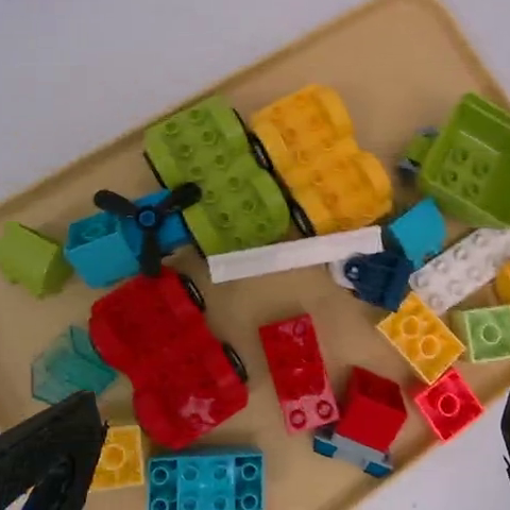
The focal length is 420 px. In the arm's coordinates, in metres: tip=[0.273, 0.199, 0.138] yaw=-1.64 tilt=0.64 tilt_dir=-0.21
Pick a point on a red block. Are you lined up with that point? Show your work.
Red block: pixel (306, 398)
Where the gripper would land if lowered straight down: (274, 363)
Error right in the image ≈ 0.018 m
Error up in the image ≈ -0.020 m
Image right, in the arm's axes = (cos(yaw), sin(yaw)) = (cos(-1.64), sin(-1.64)) = (-0.069, -0.998)
Image up, in the arm's axes = (-sin(yaw), cos(yaw)) = (0.998, -0.069)
Move = error right × image right + error up × image up = 0.018 × (-0.069, -0.998) + (-0.020) × (0.998, -0.069) = (-0.021, -0.017) m
New position = tip + move = (0.273, 0.199) + (-0.021, -0.017) = (0.252, 0.182) m
Distance to move = √((-0.021)² + (-0.017)²) = 0.027 m
Lined up (within 0.02 m)? 0.027 ≥ 0.02, so no
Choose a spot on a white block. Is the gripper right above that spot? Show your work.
White block: pixel (306, 252)
Where the gripper would land if lowered straight down: (274, 363)
Error right in the image ≈ 0.016 m
Error up in the image ≈ 0.061 m
Image right, in the arm's axes = (cos(yaw), sin(yaw)) = (cos(-1.64), sin(-1.64)) = (-0.069, -0.998)
Image up, in the arm's axes = (-sin(yaw), cos(yaw)) = (0.998, -0.069)
Move = error right × image right + error up × image up = 0.016 × (-0.069, -0.998) + 0.061 × (0.998, -0.069) = (0.060, -0.020) m
New position = tip + move = (0.273, 0.199) + (0.060, -0.020) = (0.333, 0.179) m
Distance to move = √(0.060² + (-0.020)²) = 0.063 m
Lined up (within 0.02 m)? 0.063 ≥ 0.02, so no
